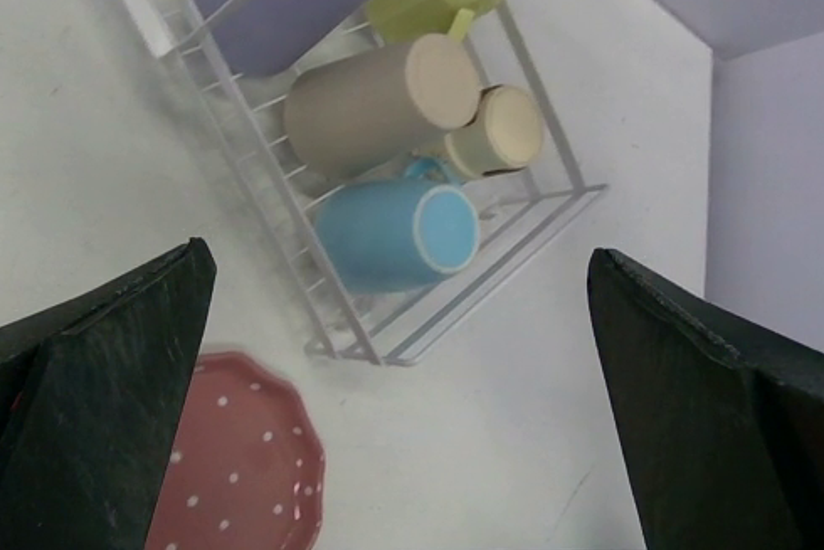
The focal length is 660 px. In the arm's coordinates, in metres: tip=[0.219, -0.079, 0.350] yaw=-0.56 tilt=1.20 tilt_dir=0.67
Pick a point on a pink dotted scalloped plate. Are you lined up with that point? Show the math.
Pink dotted scalloped plate: at (237, 513)
Going straight down, the gripper lands at: (61, 287)
Error right in the picture ≈ 0.122 m
Error up in the picture ≈ -0.151 m
Picture right, in the arm's axes = (cos(yaw), sin(yaw)) = (cos(-0.56), sin(-0.56)) = (0.847, -0.531)
Picture up, in the arm's axes = (-sin(yaw), cos(yaw)) = (0.531, 0.847)
Move = error right * picture right + error up * picture up = 0.122 * (0.847, -0.531) + (-0.151) * (0.531, 0.847) = (0.023, -0.193) m
New position = tip + move = (0.219, -0.079) + (0.023, -0.193) = (0.242, -0.272) m
Distance to move = sqrt(0.023^2 + (-0.193)^2) = 0.194 m
Lined up (within 0.02 m)? 0.194 >= 0.02, so no
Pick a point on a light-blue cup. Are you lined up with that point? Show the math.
Light-blue cup: at (402, 234)
Going straight down, the gripper lands at: (61, 287)
Error right in the picture ≈ 0.161 m
Error up in the picture ≈ 0.035 m
Picture right, in the arm's axes = (cos(yaw), sin(yaw)) = (cos(-0.56), sin(-0.56)) = (0.847, -0.531)
Picture up, in the arm's axes = (-sin(yaw), cos(yaw)) = (0.531, 0.847)
Move = error right * picture right + error up * picture up = 0.161 * (0.847, -0.531) + 0.035 * (0.531, 0.847) = (0.155, -0.056) m
New position = tip + move = (0.219, -0.079) + (0.155, -0.056) = (0.374, -0.135) m
Distance to move = sqrt(0.155^2 + (-0.056)^2) = 0.165 m
Lined up (within 0.02 m)? 0.165 >= 0.02, so no
